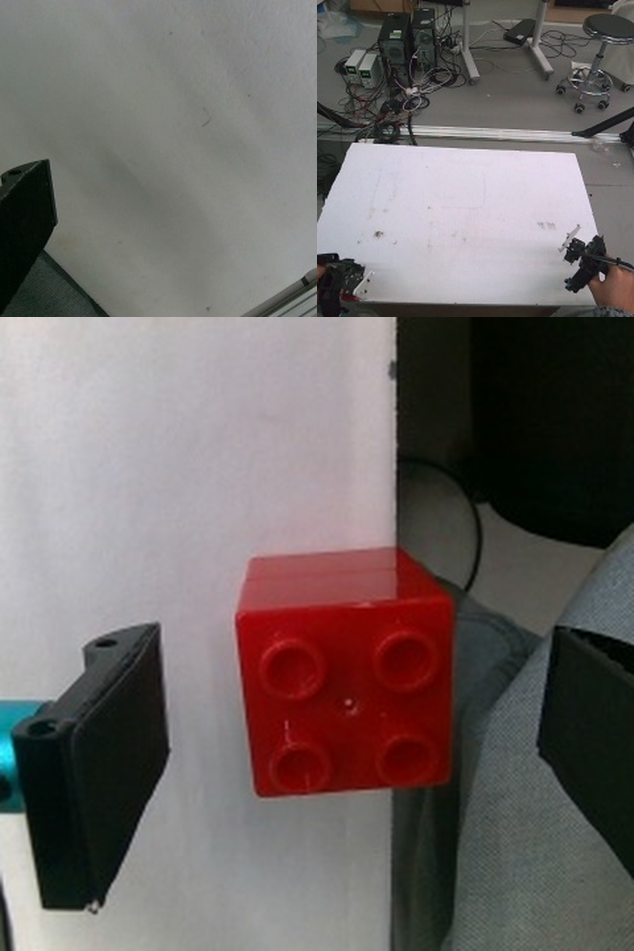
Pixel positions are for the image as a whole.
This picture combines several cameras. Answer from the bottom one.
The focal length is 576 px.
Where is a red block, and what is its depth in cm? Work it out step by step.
Pixel: (347, 672)
Edges: (241, 678), (453, 663)
Size in the image = sqrt((453 - 241)**2 + (678 - 663)**2) = 213 px
Actual size ~ 3.1 cm
Distance = focal length * actual size / size in the image = 576 * 3.1 / 213 = 8.4 cm
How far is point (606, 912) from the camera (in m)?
0.147
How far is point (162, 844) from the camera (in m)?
0.145
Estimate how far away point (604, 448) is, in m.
0.212
